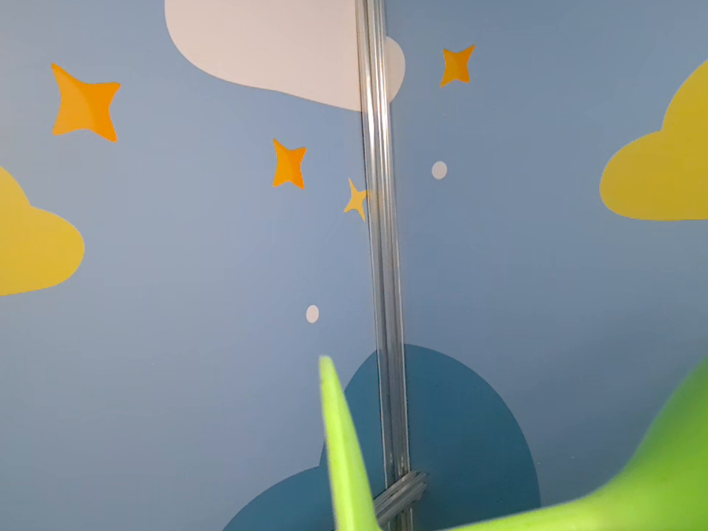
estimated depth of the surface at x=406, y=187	805 mm.
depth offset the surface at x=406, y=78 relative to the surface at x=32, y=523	339 mm.
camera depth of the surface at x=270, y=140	661 mm.
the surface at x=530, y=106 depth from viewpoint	670 mm.
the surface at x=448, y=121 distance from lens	747 mm.
